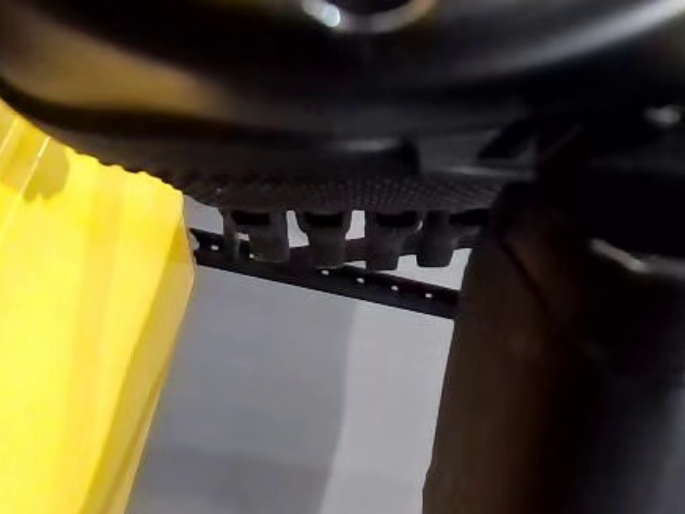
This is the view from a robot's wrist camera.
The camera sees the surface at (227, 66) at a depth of 48 millimeters.
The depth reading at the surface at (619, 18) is 43 millimeters.
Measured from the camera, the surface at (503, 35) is 45 millimeters away.
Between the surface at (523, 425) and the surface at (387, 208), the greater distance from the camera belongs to the surface at (387, 208).
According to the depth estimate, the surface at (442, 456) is 64 millimeters from the camera.
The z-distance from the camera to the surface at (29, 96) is 55 millimeters.
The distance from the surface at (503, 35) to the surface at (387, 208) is 32 millimeters.
